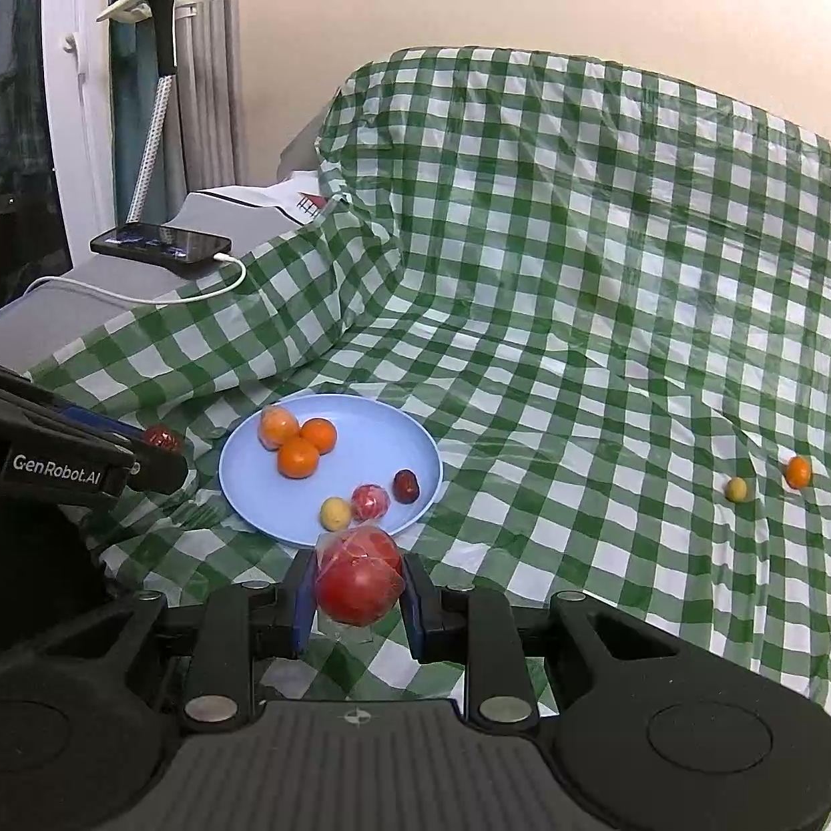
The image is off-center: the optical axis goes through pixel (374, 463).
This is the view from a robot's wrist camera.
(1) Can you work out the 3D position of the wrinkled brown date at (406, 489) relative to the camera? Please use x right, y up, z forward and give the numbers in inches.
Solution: 1.6, -1.5, 16.9
